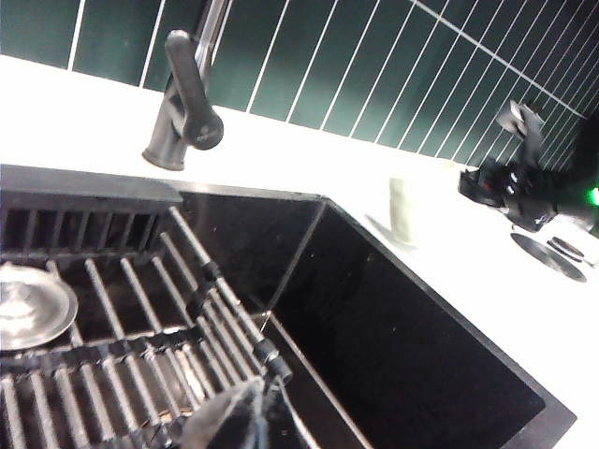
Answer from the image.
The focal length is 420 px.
When you look at this picture and think about how far things are from the camera, which would you say is nearer, the spot at 405,49 or the spot at 117,87?
A: the spot at 117,87
B: the spot at 405,49
A
So how far away from us is the spot at 426,133 in this picture?
A: 21.2 cm
B: 191.0 cm
C: 44.1 cm
D: 91.8 cm
D
Which is closer: the spot at 494,166, the spot at 494,335?
A: the spot at 494,335
B: the spot at 494,166
A
Which is closer to the camera if you compare the spot at 320,238 and the spot at 469,335?
A: the spot at 320,238
B: the spot at 469,335
B
Calculate the distance from the spot at 426,133 to the spot at 117,87.
A: 34.1 cm
B: 64.2 cm
B
